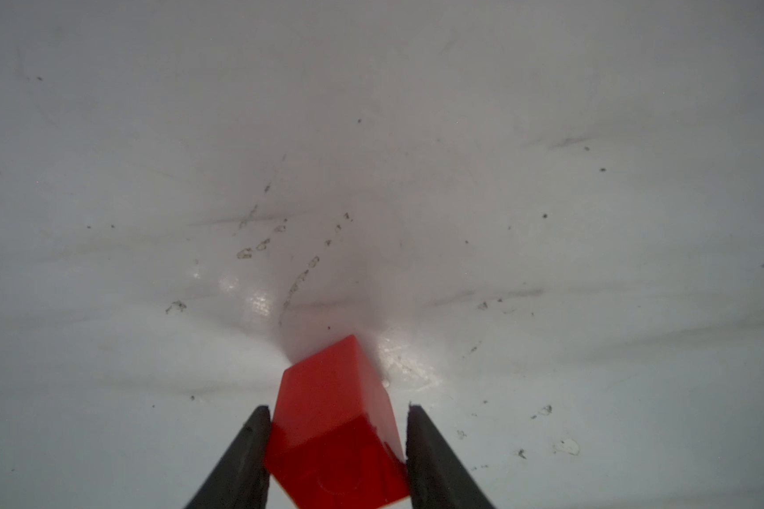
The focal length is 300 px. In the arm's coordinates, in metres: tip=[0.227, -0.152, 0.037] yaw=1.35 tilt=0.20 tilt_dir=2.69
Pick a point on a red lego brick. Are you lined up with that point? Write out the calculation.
Red lego brick: pixel (334, 454)
Spot straight below the gripper: (341, 424)
Offset right in the picture ≈ -0.002 m
Offset up in the picture ≈ 0.004 m
Picture right, in the arm's axes = (cos(yaw), sin(yaw)) = (cos(1.35), sin(1.35)) = (0.219, 0.976)
Picture up, in the arm's axes = (-sin(yaw), cos(yaw)) = (-0.976, 0.219)
Move = offset right × picture right + offset up × picture up = -0.002 × (0.219, 0.976) + 0.004 × (-0.976, 0.219) = (-0.004, -0.001) m
New position = tip + move = (0.227, -0.152) + (-0.004, -0.001) = (0.223, -0.153) m
Length of the move = √((-0.004)² + (-0.001)²) = 0.004 m
Lined up (within 0.02 m)? 0.004 < 0.02, so yes
